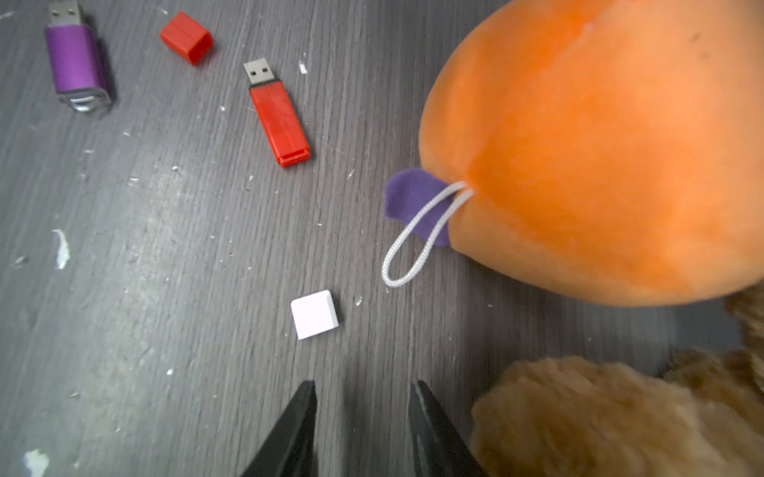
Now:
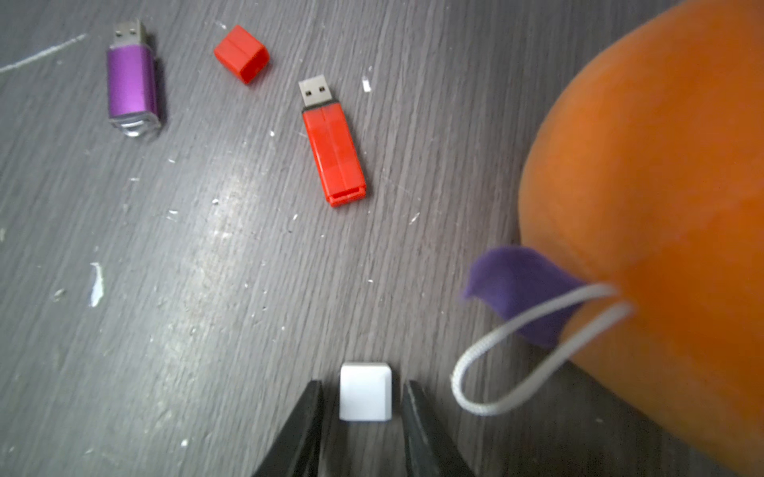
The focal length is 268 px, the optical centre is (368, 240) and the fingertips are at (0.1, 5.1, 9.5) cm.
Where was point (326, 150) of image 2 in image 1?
[272, 120]
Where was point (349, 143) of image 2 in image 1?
[293, 114]
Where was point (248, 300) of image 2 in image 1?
[216, 248]
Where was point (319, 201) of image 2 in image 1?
[271, 163]
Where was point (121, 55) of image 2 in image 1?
[61, 34]
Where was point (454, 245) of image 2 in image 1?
[383, 192]
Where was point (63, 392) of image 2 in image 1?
[39, 348]
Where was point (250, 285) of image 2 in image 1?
[216, 236]
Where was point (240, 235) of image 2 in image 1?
[202, 195]
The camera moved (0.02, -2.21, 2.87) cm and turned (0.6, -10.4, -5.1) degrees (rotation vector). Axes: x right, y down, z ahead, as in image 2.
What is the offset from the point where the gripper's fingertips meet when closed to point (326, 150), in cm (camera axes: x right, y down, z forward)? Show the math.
Match in image 1: (272, 120)
Lens distortion: small, but non-square pixels can throw off triangulation
Estimated depth ≈ 10.8 cm
Right of the camera ≈ -1.7 cm
Down from the camera ≈ -3.4 cm
Offset = (right, down, depth) − fingertips = (-1.7, -3.4, 10.8) − (0.1, 5.1, 9.5) = (-1.8, -8.5, 1.3) cm
Would the fingertips close on that exact spot? no
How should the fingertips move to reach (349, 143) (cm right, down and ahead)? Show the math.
Match in image 1: (293, 114)
Lens distortion: small, but non-square pixels can throw off triangulation
Estimated depth ≈ 10.9 cm
Right of the camera ≈ -0.7 cm
Down from the camera ≈ -3.7 cm
Offset = (right, down, depth) − fingertips = (-0.7, -3.7, 10.9) − (0.1, 5.1, 9.5) = (-0.8, -8.8, 1.4) cm
Would the fingertips close on that exact spot? no
